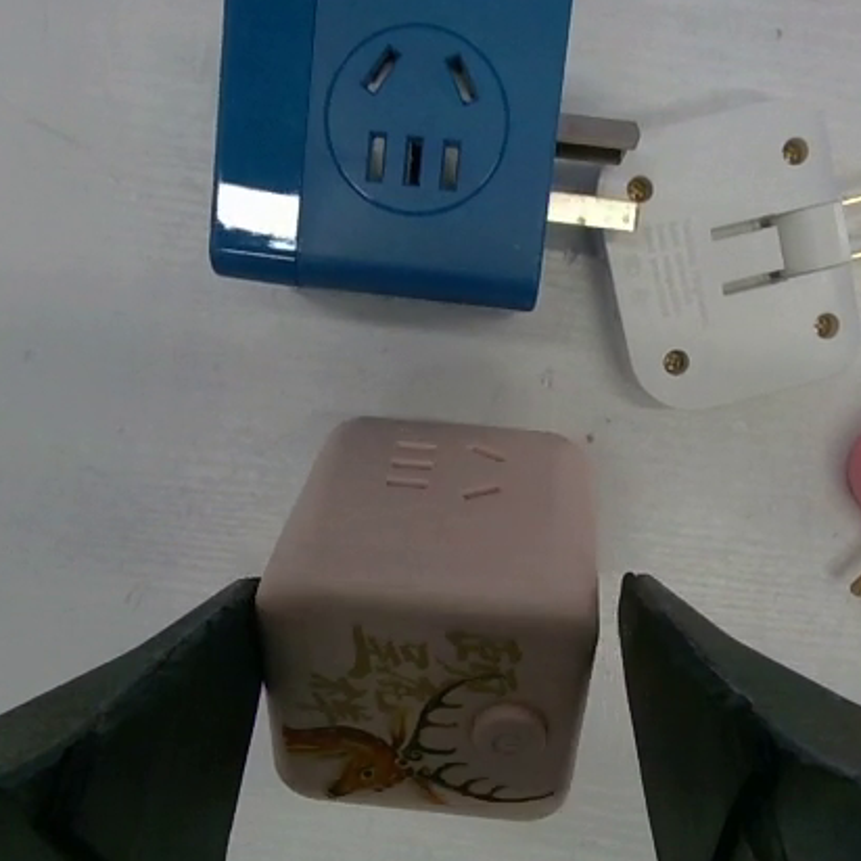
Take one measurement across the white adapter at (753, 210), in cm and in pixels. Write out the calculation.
Physical size ≈ 6.3 cm
Endpoints: (730, 112), (795, 384)
Size in pixels = sqrt((795 - 730)^2 + (384 - 112)^2) = 280 px
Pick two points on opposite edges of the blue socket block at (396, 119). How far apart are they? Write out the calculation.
Physical size ≈ 5.6 cm
Endpoints: (221, 100), (553, 136)
Size in pixels = sqrt((553 - 221)^2 + (136 - 100)^2) = 334 px
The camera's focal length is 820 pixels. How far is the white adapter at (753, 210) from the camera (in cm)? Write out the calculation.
Depth = focal length * physical size / size in pixels = 820 * 6.3 / 280 = 18.4 cm
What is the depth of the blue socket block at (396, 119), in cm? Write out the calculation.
Depth = focal length * physical size / size in pixels = 820 * 5.6 / 334 = 13.7 cm
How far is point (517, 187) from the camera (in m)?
0.139
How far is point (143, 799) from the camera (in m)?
0.091
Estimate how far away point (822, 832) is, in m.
0.065
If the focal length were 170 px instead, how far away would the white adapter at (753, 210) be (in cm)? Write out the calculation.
Depth = focal length * physical size / size in pixels = 170 * 6.3 / 280 = 3.8 cm
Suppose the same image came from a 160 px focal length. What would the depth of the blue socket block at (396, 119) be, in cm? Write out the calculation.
Depth = focal length * physical size / size in pixels = 160 * 5.6 / 334 = 2.7 cm
